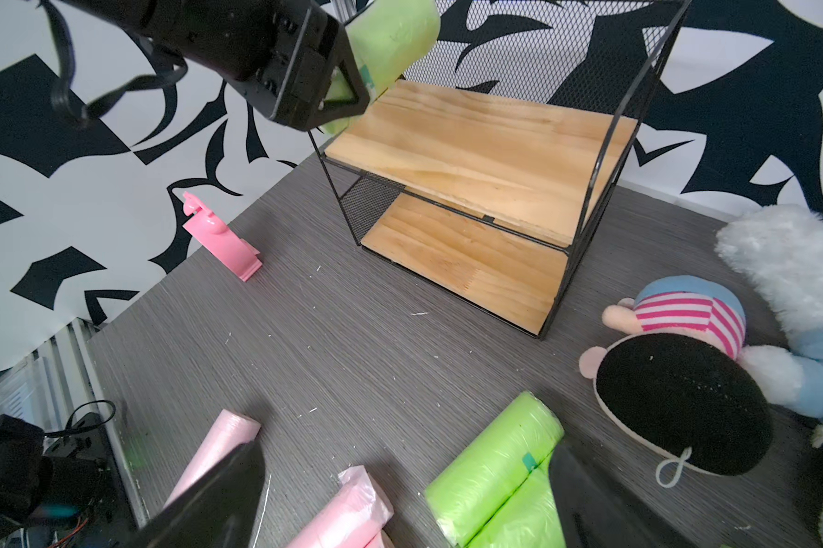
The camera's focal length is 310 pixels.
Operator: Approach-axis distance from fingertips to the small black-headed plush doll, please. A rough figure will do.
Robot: ~115 millimetres
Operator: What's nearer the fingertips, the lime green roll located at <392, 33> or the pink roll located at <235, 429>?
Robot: the lime green roll
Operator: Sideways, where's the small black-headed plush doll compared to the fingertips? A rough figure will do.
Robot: right: 197 millimetres
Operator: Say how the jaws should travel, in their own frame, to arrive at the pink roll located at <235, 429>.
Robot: left: 201 millimetres, down: 209 millimetres and forward: 180 millimetres
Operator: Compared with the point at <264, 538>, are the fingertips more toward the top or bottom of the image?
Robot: top
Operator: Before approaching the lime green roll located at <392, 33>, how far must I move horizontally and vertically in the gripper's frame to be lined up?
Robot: left: 18 millimetres and up: 143 millimetres
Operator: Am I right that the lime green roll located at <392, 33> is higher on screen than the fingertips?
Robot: yes
